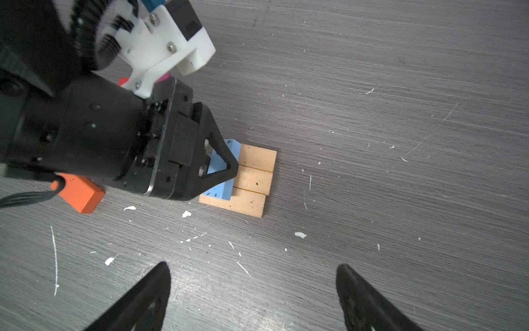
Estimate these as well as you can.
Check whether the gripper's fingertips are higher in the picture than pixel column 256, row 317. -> yes
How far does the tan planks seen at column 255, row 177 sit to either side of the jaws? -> 0.4 centimetres to the right
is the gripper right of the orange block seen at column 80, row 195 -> yes
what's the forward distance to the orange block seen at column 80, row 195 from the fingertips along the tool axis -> 13.0 centimetres
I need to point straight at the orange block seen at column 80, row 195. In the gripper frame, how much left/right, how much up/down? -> 21.2 centimetres to the left, 4.5 centimetres down
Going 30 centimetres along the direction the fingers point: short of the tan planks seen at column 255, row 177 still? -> no
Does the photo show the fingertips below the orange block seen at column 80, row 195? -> yes
